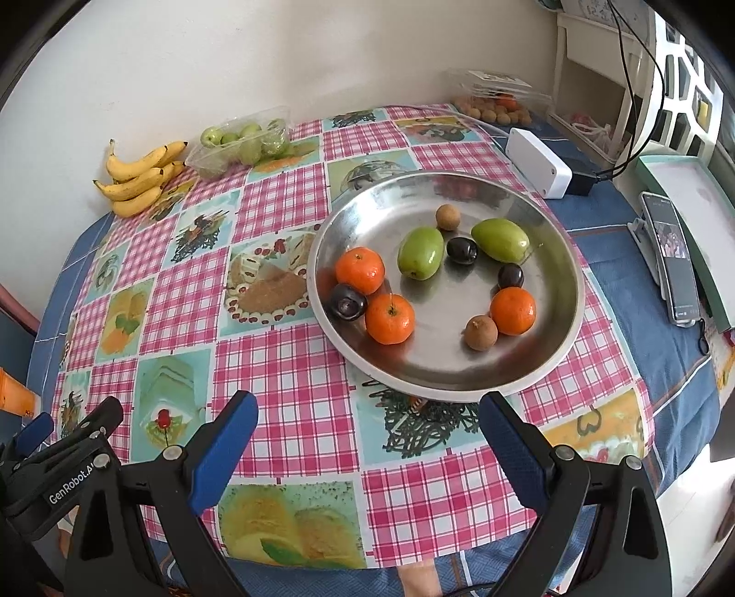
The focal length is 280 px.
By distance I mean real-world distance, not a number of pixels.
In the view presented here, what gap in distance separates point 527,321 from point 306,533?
22.1cm

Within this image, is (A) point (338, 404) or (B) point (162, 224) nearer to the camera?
(A) point (338, 404)

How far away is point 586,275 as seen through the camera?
0.219 m

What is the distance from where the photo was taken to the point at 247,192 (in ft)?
1.155

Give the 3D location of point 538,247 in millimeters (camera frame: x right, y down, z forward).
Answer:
(164, -65, 227)

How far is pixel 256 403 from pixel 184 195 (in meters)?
0.474

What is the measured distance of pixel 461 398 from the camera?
159 millimetres

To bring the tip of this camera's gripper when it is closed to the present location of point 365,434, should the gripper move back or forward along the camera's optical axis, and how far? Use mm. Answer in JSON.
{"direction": "forward", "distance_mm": 58}

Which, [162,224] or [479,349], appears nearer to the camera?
[479,349]

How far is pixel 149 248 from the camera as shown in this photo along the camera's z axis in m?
0.341

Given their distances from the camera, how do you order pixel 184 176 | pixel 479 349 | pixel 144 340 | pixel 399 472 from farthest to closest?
pixel 184 176 → pixel 144 340 → pixel 479 349 → pixel 399 472

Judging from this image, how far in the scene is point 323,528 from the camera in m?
0.153

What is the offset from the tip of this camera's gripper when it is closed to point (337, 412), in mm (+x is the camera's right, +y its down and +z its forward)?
(-22, 34, 68)

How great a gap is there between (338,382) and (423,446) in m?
0.079

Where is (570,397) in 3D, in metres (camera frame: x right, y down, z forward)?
(0.160, 0.064, 0.171)

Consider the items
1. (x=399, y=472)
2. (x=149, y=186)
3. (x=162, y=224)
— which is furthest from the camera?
(x=149, y=186)

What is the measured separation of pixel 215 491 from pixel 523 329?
0.680 feet

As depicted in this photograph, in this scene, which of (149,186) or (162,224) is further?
(149,186)

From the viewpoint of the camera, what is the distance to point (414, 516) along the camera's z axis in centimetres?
15.1

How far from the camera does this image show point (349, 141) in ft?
1.235

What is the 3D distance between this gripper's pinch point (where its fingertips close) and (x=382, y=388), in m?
0.076

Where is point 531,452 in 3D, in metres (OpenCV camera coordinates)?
(0.049, 0.040, 0.066)

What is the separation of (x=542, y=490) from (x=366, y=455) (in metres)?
0.143

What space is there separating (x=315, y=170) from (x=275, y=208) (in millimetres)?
85

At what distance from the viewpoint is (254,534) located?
0.152 m

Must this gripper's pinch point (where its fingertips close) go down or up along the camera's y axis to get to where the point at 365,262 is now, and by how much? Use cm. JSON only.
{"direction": "up", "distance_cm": 7.8}

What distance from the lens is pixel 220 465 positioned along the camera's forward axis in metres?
0.072
